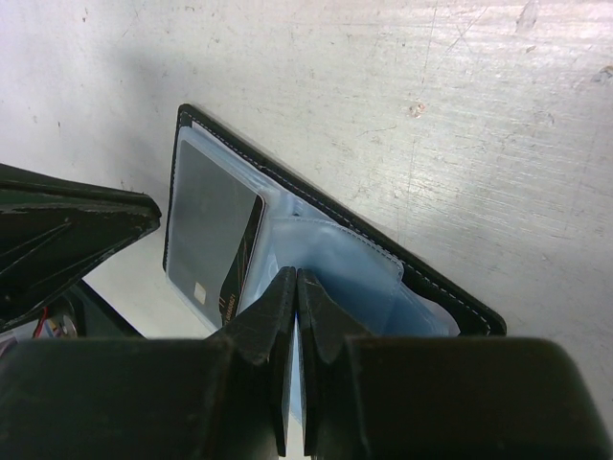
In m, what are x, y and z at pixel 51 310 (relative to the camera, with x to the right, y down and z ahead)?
(-0.278, 0.090, 0.408)

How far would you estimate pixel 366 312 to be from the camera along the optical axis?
0.424 ft

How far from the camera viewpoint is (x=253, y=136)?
0.154 meters

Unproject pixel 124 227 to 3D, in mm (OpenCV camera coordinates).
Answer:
(-85, 0, 178)

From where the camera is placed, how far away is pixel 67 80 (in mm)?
254

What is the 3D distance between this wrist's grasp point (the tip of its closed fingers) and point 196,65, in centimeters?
10.2

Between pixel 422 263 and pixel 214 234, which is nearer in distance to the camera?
pixel 422 263

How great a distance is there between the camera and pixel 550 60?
0.085m

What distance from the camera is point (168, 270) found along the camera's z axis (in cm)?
21.4

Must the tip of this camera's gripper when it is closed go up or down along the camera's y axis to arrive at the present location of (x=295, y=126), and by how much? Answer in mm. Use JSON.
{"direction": "up", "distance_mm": 56}

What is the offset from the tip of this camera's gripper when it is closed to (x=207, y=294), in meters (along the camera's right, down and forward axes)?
(-0.046, 0.015, 0.040)

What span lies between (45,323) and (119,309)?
17.6 centimetres

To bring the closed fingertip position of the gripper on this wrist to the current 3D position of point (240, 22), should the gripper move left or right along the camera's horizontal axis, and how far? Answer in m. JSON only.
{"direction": "left", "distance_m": 0.021}

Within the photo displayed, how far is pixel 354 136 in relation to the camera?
123 millimetres

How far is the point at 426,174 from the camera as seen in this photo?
0.111 m

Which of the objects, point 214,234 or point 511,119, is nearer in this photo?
point 511,119

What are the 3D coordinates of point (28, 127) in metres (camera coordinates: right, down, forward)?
(-0.246, -0.090, 0.332)

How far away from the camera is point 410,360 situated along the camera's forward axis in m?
0.033

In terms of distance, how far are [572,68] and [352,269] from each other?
8.0 cm

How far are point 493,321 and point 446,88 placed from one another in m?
0.066

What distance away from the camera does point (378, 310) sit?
12.6 centimetres

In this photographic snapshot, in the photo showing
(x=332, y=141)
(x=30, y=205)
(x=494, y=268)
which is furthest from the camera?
(x=30, y=205)

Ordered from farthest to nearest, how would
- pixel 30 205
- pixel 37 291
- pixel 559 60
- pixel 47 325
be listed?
1. pixel 47 325
2. pixel 37 291
3. pixel 30 205
4. pixel 559 60

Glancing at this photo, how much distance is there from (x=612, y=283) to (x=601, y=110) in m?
0.040

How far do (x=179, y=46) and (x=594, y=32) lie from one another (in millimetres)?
154

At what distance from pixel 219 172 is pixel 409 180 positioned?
0.083m
